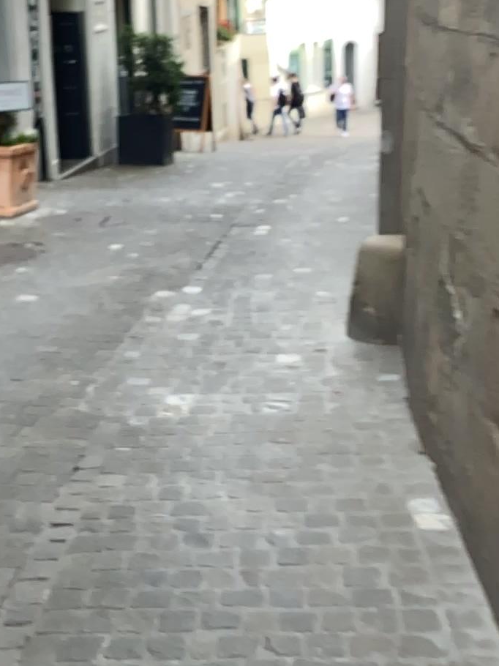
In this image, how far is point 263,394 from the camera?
4776 mm

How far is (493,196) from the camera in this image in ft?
9.78

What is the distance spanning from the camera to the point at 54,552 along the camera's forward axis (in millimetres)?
3388

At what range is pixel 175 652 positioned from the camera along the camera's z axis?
2908mm

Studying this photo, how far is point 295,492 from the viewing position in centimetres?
375

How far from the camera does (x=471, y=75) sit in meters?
3.14

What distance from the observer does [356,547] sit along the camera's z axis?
3.38 metres

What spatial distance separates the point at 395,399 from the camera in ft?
15.3

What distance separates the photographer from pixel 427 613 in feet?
9.92
